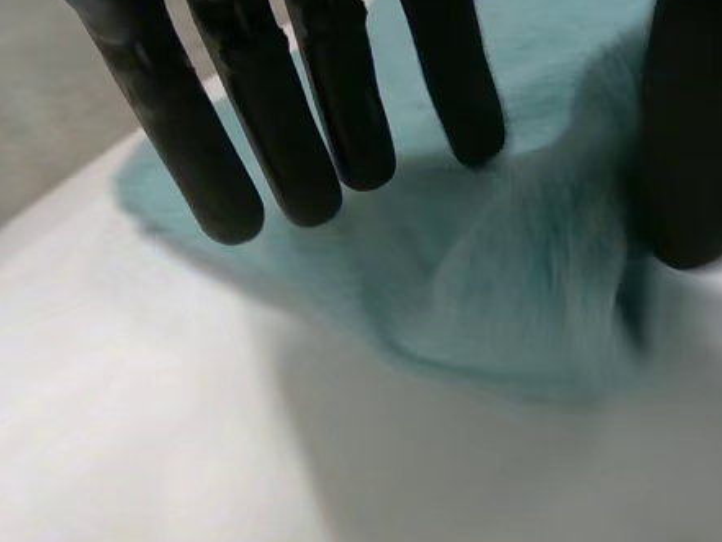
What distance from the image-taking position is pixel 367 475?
139 millimetres

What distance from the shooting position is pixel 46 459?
0.229 metres

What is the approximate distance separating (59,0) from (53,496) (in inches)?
19.27

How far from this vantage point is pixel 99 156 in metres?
0.622

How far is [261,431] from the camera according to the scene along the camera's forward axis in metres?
0.171

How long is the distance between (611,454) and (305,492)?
0.225ft

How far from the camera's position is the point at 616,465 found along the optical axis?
0.110m

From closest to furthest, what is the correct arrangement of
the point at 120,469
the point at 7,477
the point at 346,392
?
the point at 346,392
the point at 120,469
the point at 7,477

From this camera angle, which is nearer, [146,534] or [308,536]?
[308,536]

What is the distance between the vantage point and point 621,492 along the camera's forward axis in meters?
0.106

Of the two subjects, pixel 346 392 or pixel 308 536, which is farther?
pixel 346 392

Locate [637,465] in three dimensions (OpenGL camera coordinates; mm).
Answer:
(48, -34, -108)

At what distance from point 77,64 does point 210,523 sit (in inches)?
21.17

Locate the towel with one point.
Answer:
(524, 290)

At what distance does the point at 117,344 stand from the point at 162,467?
9.2cm

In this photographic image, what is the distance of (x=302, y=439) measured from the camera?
0.522 ft

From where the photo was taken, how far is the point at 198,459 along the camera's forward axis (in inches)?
7.00

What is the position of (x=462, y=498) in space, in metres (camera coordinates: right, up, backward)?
(0.019, -0.043, -0.122)
